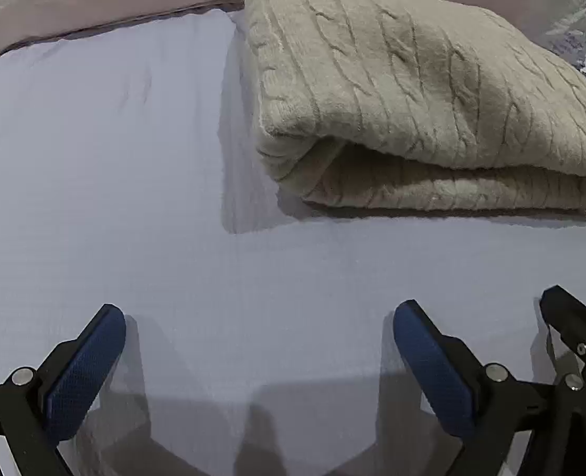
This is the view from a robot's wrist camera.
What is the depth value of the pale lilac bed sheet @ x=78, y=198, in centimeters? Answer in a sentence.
The photo places the pale lilac bed sheet @ x=78, y=198 at a depth of 12.9 centimetres.
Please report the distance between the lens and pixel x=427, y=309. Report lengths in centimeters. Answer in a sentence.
The z-distance from the camera to pixel x=427, y=309 is 12.3 centimetres.
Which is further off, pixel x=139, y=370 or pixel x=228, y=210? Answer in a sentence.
Depth comparison of pixel x=139, y=370 and pixel x=228, y=210: the farther is pixel x=228, y=210.
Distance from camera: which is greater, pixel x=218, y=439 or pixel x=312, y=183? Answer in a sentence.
Between pixel x=218, y=439 and pixel x=312, y=183, the object deeper in the scene is pixel x=312, y=183.
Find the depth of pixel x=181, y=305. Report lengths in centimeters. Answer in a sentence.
From the lens, pixel x=181, y=305 is about 11.5 centimetres away.
